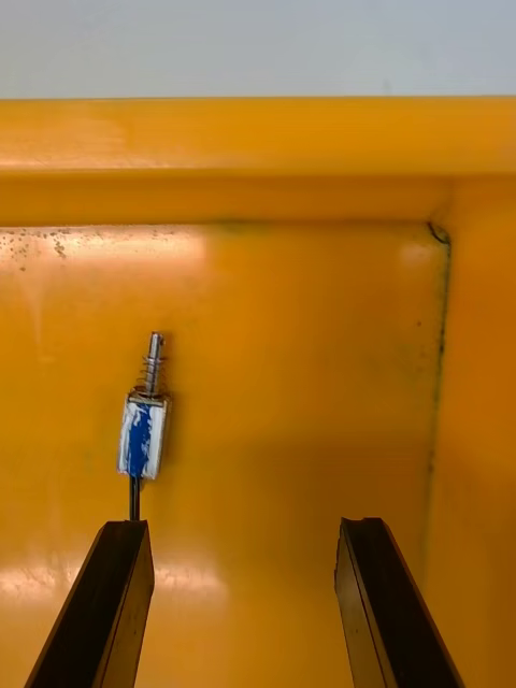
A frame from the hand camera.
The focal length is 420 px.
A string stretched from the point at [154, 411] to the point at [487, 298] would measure 0.120 meters.
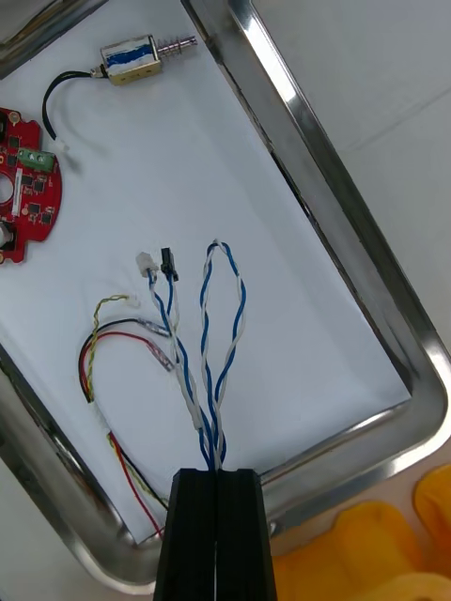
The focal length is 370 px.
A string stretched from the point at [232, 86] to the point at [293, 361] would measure 0.169 meters.
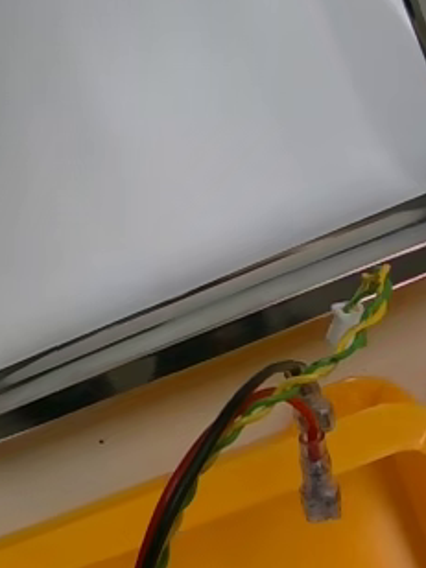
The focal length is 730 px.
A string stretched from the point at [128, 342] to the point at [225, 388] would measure 0.045 meters.
